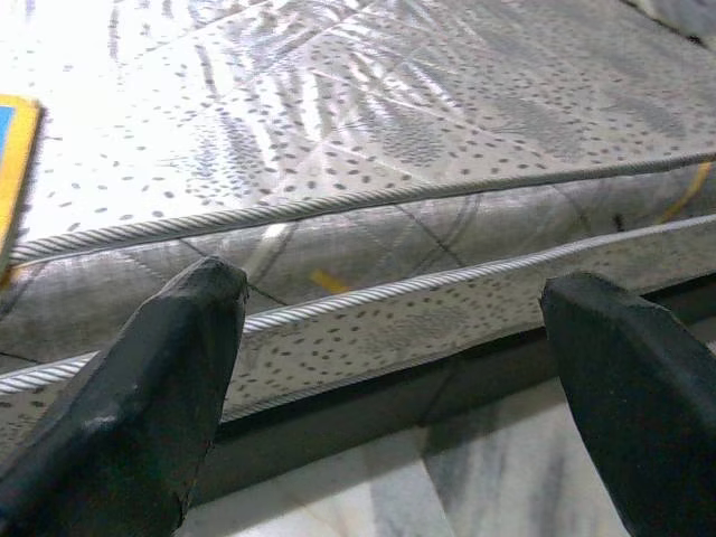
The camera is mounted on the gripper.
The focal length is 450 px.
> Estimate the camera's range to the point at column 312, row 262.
30 cm
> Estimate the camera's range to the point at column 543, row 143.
41 cm
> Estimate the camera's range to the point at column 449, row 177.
35 cm
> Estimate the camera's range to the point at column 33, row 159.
29 cm
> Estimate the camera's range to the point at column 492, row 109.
44 cm
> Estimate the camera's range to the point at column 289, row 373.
37 cm
